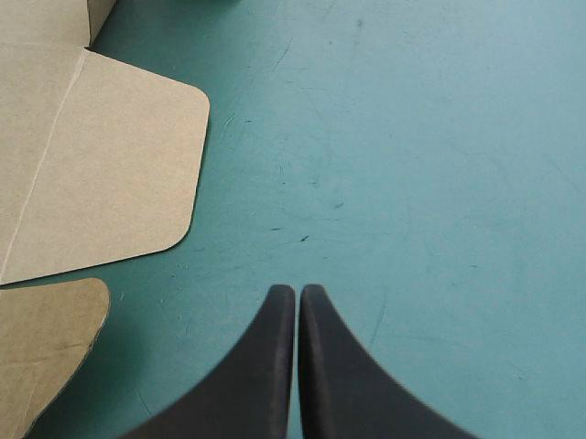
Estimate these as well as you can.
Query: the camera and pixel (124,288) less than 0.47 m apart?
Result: yes
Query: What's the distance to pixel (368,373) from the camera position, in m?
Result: 0.078 m
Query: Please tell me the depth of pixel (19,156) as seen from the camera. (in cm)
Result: 28.6 cm
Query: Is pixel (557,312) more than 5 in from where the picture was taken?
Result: yes
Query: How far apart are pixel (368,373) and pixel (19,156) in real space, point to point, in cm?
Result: 28.3 cm
